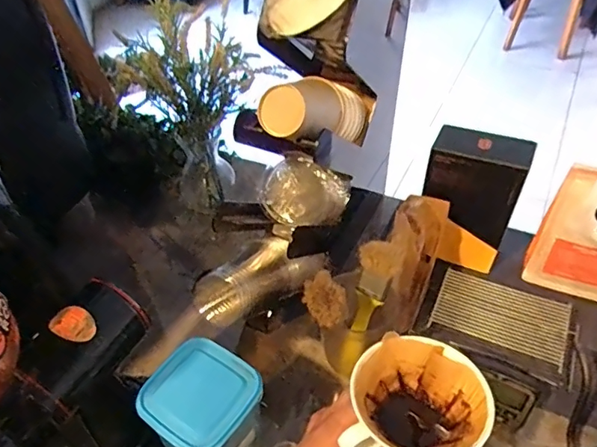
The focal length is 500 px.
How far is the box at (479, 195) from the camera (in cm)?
69.2
